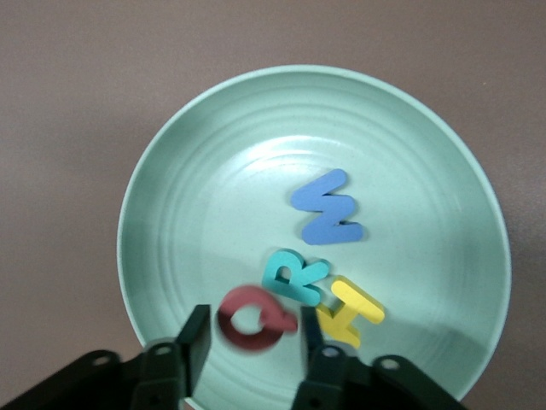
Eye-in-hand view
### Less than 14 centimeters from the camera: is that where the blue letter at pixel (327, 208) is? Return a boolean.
false

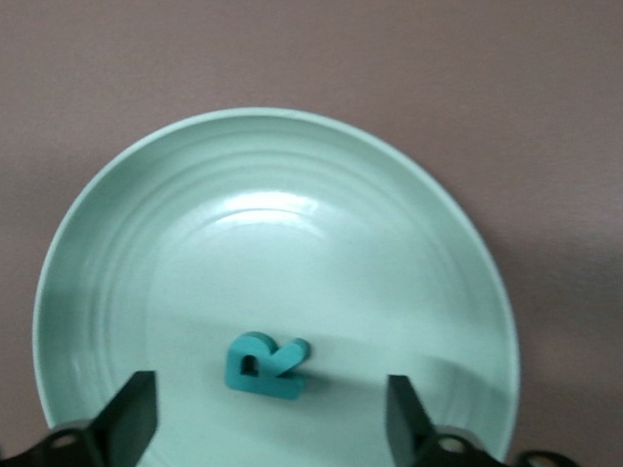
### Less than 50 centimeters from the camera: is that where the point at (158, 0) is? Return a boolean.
true

